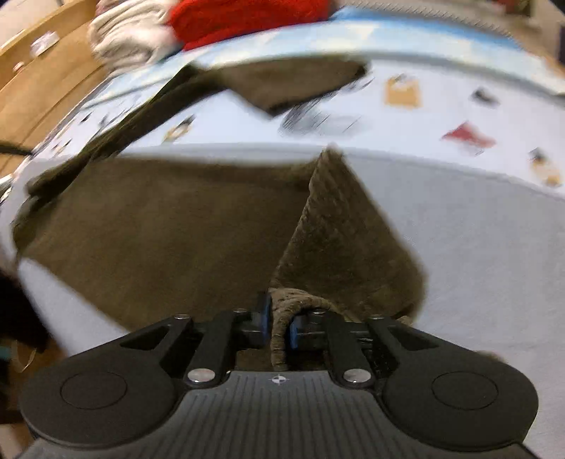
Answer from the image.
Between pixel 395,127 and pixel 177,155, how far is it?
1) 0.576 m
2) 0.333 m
2
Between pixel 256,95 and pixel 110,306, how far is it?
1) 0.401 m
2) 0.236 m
1
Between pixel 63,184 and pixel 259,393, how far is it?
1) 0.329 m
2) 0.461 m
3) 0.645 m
3
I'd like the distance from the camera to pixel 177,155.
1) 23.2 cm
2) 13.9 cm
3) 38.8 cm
3
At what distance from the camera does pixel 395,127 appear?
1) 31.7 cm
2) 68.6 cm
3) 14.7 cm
1
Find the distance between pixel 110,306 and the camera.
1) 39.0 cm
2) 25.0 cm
2
